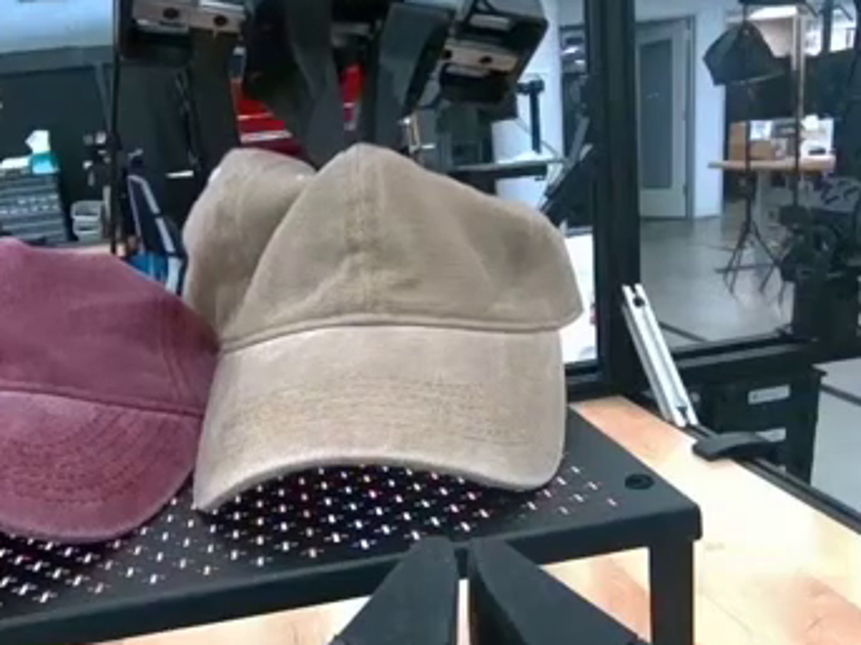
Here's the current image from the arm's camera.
| the tan hat distance along gripper axis | 20cm. |
